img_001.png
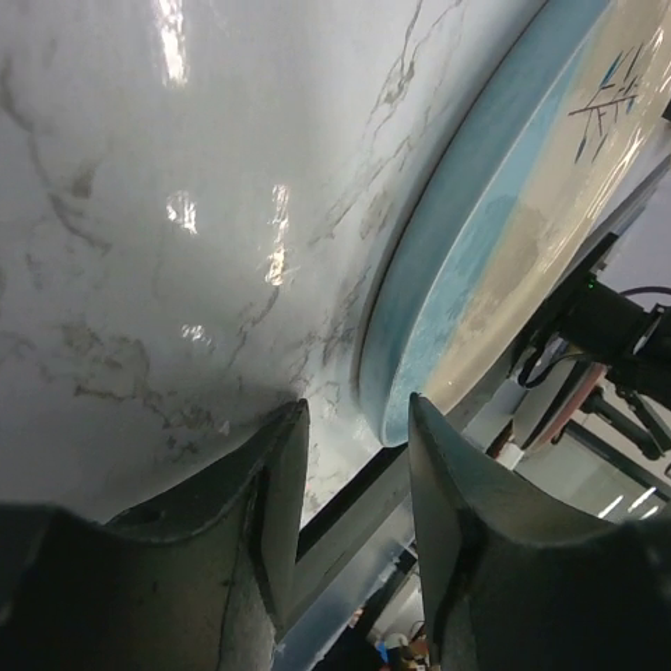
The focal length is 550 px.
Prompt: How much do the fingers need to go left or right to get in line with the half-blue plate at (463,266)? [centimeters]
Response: right by 3.7 cm

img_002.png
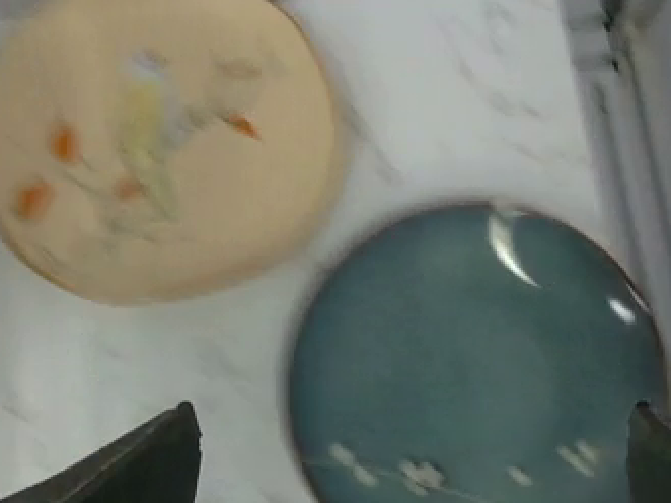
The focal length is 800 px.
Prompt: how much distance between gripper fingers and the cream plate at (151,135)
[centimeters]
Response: approx. 37.4 cm

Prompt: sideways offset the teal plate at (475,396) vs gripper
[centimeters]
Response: right by 3.4 cm

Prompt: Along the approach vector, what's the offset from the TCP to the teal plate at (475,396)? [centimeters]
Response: approx. 17.6 cm

